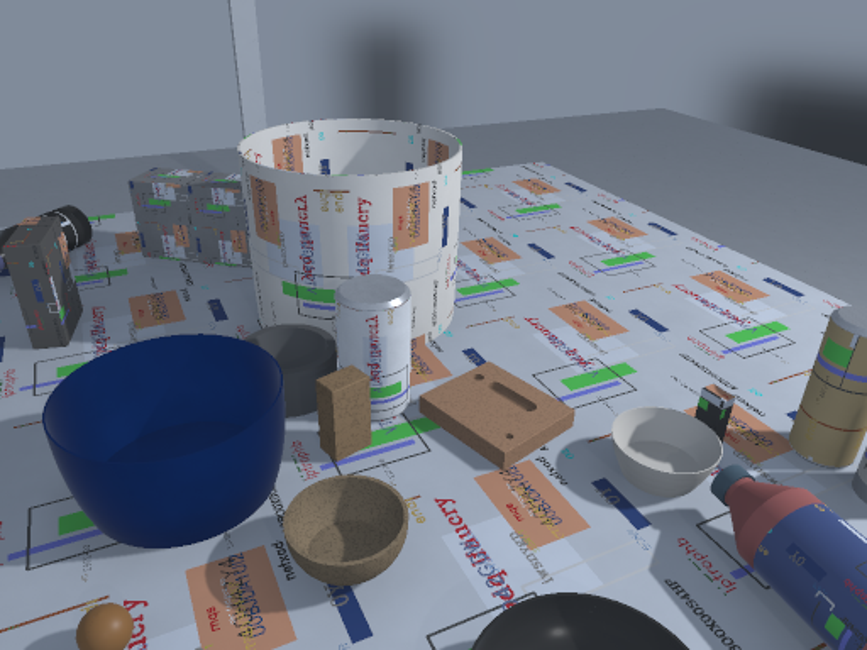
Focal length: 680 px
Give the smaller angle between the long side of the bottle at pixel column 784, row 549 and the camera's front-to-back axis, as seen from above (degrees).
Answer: 21
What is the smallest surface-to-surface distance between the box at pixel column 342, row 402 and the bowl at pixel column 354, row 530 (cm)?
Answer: 6.1
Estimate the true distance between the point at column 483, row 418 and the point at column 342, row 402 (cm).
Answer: 12.9
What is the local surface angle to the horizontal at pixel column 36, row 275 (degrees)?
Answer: 90
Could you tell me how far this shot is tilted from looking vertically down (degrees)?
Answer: 61
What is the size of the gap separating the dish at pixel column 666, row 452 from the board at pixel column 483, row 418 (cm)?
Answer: 4.4
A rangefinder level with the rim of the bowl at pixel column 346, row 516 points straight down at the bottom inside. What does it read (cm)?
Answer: 3.2
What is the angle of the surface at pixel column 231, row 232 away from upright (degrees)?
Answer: 0
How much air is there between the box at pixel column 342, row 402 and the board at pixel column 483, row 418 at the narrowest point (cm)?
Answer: 6.3
